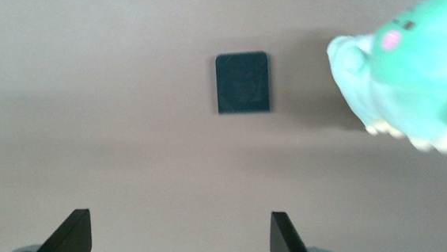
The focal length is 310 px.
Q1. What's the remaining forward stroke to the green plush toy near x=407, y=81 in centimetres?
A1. 9.4

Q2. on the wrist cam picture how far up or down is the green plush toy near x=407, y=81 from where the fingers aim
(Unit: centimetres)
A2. up 7.0

